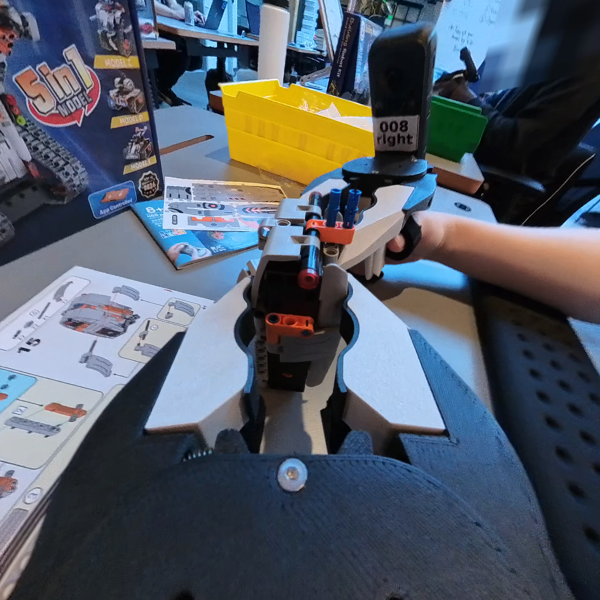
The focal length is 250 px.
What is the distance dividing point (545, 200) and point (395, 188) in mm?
1181

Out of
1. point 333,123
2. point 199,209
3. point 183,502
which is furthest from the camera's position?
point 333,123

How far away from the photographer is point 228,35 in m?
2.139

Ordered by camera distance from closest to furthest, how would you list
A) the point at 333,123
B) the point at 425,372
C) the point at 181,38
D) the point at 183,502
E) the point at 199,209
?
1. the point at 183,502
2. the point at 425,372
3. the point at 199,209
4. the point at 333,123
5. the point at 181,38

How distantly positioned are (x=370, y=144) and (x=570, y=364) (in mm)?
338

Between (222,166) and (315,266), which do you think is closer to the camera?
(315,266)

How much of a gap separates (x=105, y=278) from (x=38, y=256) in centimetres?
6.4

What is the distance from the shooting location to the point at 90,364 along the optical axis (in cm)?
16.6

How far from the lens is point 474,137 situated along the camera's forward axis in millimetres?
630

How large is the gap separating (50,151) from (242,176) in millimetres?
250

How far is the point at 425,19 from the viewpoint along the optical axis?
4.115m

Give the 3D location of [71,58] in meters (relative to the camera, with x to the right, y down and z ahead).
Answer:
(-0.171, -0.181, 0.188)

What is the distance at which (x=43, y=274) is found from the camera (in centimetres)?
20.9

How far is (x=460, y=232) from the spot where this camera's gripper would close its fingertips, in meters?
0.211

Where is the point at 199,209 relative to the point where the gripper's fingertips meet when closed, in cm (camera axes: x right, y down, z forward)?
(-12.5, -9.8, 16.2)

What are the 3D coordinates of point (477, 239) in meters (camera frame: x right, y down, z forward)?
(0.185, -0.063, 0.263)

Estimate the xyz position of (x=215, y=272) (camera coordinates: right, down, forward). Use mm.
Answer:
(-84, -27, 250)

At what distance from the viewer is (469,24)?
2.442 m

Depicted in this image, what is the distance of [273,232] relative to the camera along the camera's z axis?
0.367ft

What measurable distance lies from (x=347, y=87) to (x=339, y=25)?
0.328 metres

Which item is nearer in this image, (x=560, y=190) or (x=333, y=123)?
(x=333, y=123)

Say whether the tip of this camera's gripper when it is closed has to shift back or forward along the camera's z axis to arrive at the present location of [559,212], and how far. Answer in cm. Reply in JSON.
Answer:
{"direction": "forward", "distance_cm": 80.2}

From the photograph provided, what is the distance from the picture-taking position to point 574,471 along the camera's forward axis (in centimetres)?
16.2

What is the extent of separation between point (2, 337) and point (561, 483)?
37.0cm

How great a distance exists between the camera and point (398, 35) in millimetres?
168

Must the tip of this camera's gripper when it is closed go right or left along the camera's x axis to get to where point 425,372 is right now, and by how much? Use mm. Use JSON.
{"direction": "right", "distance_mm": 39}

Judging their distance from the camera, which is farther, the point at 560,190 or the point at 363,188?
the point at 560,190
